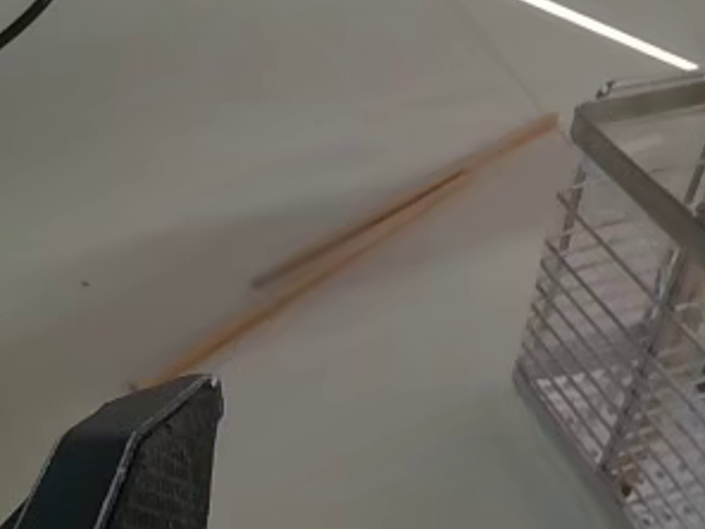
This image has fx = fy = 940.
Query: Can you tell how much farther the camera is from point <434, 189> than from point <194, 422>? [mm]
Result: Point <434, 189> is farther by 424 millimetres.
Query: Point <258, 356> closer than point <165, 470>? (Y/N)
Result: N.
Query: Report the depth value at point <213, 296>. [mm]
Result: Roughly 434 millimetres.
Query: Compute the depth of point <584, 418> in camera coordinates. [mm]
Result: Maybe 383 millimetres.
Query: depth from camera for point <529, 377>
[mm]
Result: 398 millimetres, roughly.
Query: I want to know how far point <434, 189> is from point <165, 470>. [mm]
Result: Just about 443 millimetres.
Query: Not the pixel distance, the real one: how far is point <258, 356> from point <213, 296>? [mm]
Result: Roughly 43 millimetres.
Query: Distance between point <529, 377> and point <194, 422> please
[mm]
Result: About 322 millimetres.
